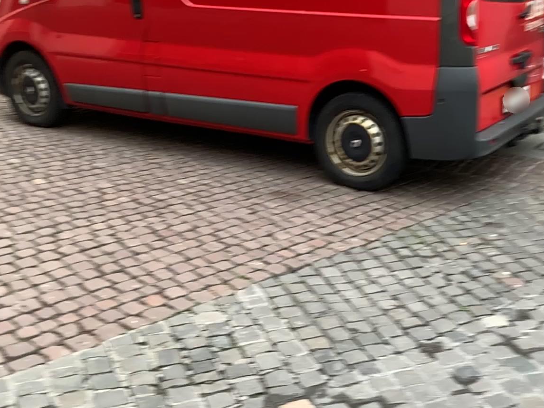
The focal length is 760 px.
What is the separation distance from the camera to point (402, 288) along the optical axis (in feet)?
11.5

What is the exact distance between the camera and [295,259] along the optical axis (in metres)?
3.82

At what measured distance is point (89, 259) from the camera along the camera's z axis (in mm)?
3807

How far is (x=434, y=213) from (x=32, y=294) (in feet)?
7.63

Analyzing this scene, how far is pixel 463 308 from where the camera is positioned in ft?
10.8

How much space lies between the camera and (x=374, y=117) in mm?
4639

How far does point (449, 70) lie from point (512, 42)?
494 mm

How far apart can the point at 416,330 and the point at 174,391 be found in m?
1.03

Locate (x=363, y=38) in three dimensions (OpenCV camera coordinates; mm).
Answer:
(553, -1003, 4535)

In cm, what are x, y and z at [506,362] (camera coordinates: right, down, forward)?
(89, 61, 285)

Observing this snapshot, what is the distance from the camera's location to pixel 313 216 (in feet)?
14.5

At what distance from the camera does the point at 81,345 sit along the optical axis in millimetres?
2999

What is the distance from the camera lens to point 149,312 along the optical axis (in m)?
3.26

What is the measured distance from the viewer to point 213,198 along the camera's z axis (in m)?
4.69

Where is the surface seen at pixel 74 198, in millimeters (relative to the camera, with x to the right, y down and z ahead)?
(-1184, -33, 4692)

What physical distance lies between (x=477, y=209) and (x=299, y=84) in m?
1.36
